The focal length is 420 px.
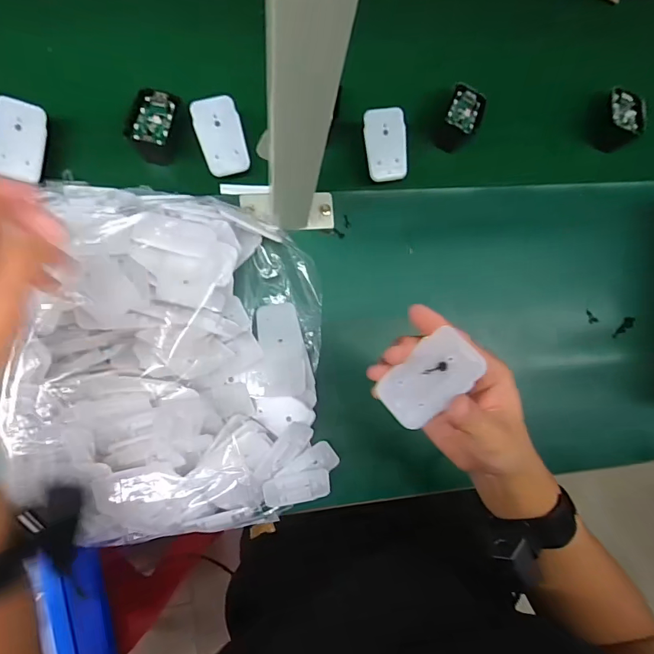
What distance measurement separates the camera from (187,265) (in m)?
0.385

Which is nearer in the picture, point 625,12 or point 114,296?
point 114,296

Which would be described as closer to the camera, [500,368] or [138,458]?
[500,368]

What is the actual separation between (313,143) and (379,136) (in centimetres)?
19.4

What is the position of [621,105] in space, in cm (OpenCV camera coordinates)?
(36.6, -27.1, 54.7)

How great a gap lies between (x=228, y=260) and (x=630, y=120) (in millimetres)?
515

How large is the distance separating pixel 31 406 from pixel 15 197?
0.178 metres

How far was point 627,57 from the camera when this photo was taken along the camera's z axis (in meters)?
0.927

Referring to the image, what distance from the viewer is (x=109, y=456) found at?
376 mm

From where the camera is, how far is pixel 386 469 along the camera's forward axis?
461 millimetres

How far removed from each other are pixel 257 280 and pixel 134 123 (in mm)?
191

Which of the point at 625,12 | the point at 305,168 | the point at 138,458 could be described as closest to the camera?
the point at 305,168

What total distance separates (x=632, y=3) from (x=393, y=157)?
32.18 inches

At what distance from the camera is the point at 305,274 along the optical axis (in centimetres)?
46.5

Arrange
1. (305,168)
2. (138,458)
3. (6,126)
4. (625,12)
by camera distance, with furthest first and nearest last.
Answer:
(625,12), (6,126), (138,458), (305,168)

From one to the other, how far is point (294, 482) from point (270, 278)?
0.714 ft

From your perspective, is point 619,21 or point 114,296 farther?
point 619,21

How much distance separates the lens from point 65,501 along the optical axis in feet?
0.995

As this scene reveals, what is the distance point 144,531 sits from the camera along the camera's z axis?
0.393 meters

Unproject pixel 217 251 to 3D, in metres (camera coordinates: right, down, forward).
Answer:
(-0.101, -0.068, 0.402)

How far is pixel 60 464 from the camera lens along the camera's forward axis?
353 mm

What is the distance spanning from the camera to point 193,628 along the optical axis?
3.397 ft

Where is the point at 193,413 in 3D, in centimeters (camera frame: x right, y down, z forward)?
(-12.3, 8.1, 38.3)
